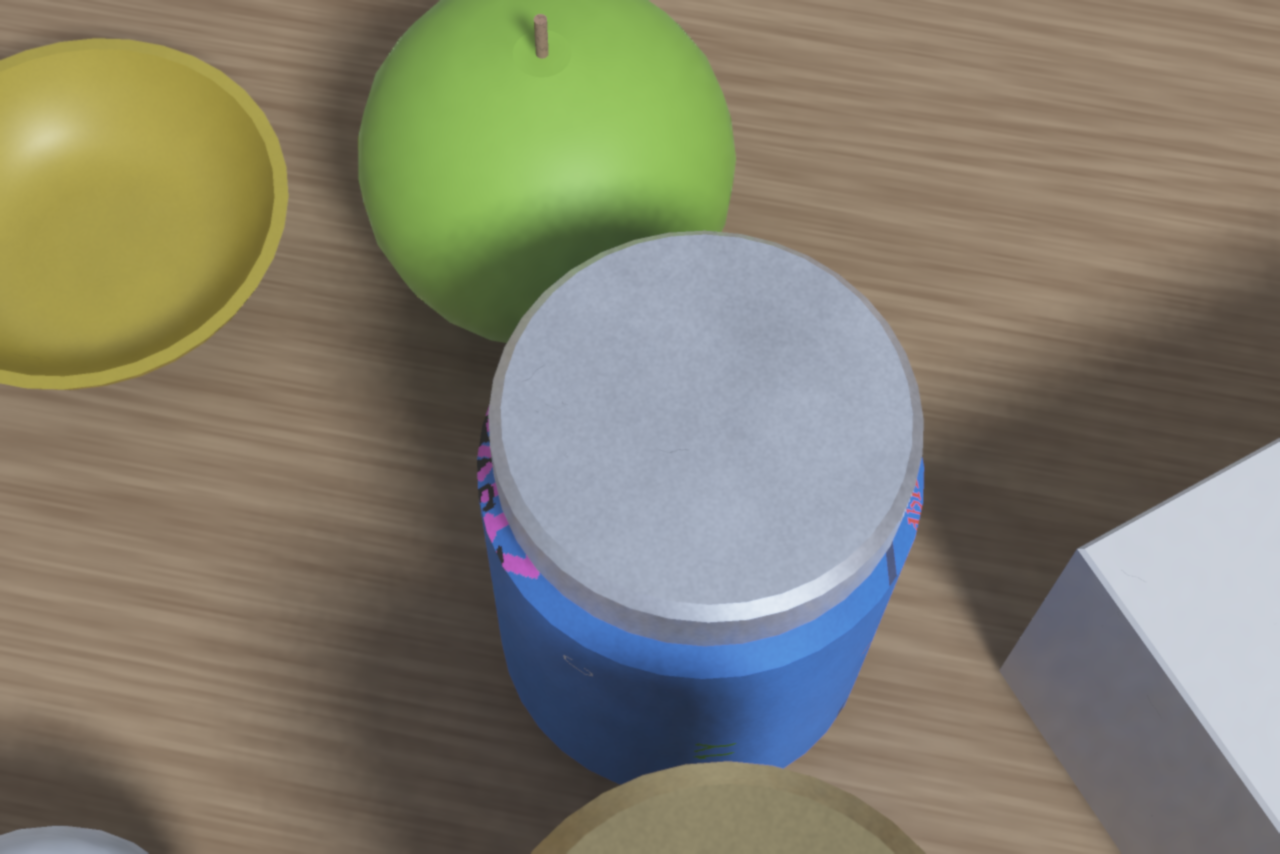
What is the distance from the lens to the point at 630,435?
274 millimetres

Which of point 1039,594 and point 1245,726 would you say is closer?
point 1245,726

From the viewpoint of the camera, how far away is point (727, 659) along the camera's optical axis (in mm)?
277

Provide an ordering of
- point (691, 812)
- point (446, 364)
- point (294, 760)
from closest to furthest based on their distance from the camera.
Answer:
point (691, 812) < point (294, 760) < point (446, 364)

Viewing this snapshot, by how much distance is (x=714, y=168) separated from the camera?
0.353 m

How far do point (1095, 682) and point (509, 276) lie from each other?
133 mm

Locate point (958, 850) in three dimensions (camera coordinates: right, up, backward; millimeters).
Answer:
(62, -83, -347)

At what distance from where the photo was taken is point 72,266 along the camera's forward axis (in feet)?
1.300

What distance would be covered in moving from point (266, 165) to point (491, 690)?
12.6 centimetres

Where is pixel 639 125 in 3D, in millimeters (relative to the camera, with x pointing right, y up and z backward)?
(0, 58, -339)

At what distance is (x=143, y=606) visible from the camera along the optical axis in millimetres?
366

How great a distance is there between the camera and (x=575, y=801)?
350 mm

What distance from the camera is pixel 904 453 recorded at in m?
0.274

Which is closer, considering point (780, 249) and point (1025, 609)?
point (780, 249)

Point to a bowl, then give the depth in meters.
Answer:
[126,209], 0.403 meters

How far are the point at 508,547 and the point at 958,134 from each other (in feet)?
0.620

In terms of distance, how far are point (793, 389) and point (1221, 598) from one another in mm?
84

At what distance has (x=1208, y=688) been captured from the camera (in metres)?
0.291
